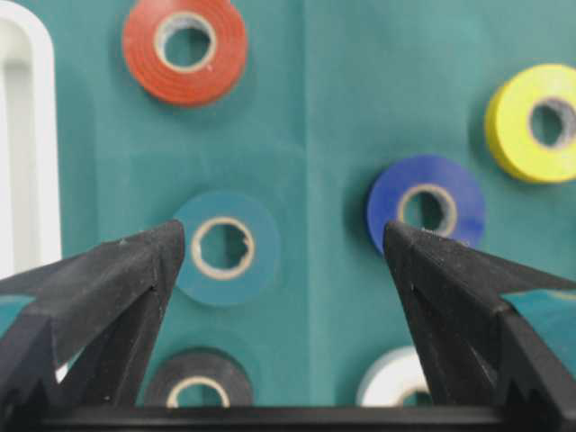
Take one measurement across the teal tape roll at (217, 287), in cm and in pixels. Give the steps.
Physical size ≈ 7.1 cm
Edge pixels: (226, 191), (229, 305)
Apparent size = √((229 - 226)² + (305 - 191)²) = 114 px
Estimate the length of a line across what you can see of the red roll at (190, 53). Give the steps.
Physical size ≈ 7.5 cm
Edge pixels: (124, 53), (247, 53)
Apparent size = 247 - 124 = 123 px
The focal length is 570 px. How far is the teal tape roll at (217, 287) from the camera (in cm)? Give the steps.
Distance from the camera = focal length · physical size / apparent size = 570 · 7.1 / 114 = 35.5 cm
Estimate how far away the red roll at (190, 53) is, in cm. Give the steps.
Distance from the camera = focal length · physical size / apparent size = 570 · 7.5 / 123 = 34.8 cm
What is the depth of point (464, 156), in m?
0.383
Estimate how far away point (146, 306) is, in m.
0.141
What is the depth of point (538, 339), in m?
0.088
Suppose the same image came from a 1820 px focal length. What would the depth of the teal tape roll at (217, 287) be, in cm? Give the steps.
Distance from the camera = focal length · physical size / apparent size = 1820 · 7.1 / 114 = 113.4 cm
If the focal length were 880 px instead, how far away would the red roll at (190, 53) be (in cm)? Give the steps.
Distance from the camera = focal length · physical size / apparent size = 880 · 7.5 / 123 = 53.7 cm
